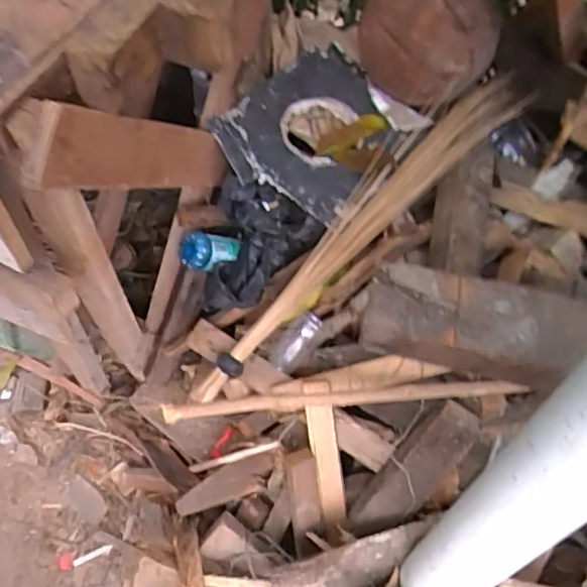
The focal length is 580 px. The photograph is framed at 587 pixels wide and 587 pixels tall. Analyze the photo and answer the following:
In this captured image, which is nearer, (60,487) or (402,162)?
(402,162)

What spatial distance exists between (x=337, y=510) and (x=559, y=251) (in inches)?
20.39

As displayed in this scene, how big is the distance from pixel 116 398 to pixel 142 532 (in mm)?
254

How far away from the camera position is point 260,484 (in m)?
0.927

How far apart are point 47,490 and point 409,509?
690 millimetres

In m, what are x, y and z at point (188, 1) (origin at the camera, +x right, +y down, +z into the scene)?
(-0.113, -0.314, 0.621)

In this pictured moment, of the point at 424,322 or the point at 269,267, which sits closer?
the point at 424,322

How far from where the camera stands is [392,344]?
0.623 m

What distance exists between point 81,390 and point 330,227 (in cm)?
60.1

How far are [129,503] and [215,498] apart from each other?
204mm

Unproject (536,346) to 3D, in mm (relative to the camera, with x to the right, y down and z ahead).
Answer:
(244, 53, 580)

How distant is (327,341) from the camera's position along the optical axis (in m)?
0.923

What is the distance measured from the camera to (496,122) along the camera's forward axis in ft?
2.897

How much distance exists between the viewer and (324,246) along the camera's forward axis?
90.6 centimetres

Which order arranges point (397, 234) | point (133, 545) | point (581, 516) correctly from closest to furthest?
1. point (581, 516)
2. point (397, 234)
3. point (133, 545)

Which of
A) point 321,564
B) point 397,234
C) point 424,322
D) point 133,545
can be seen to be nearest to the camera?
point 424,322

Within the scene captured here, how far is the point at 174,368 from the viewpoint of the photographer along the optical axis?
998 millimetres

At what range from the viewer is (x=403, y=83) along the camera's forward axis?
94.3cm

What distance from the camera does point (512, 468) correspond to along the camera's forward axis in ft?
1.688

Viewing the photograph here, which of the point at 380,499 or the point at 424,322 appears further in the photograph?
the point at 380,499

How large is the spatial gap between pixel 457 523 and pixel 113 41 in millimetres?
616

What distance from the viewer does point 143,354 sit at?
1.002m

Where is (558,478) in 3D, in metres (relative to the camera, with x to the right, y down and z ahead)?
(0.218, 0.153, 0.476)
